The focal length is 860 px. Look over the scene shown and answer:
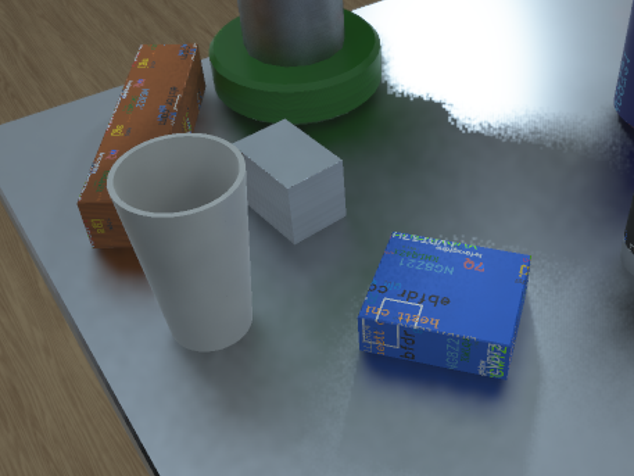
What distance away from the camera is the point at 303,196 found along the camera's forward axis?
530mm

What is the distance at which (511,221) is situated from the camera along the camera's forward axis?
55.1 centimetres

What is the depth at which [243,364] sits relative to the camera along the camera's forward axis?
480 mm

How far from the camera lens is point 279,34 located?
2.046 ft

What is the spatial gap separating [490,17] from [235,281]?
1.354ft

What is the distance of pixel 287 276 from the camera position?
52.8 centimetres

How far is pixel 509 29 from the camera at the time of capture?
0.73 metres

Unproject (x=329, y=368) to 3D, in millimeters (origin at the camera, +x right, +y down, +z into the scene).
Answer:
(7, 72, 473)

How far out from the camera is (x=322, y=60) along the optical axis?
0.65 m

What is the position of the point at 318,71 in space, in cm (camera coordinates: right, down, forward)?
(0.1, -12.2, 63.4)

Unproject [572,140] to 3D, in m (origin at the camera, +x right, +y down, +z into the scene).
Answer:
(0.185, -0.071, 0.610)

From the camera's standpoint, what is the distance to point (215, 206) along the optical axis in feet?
1.36

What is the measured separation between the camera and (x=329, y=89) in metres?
0.63
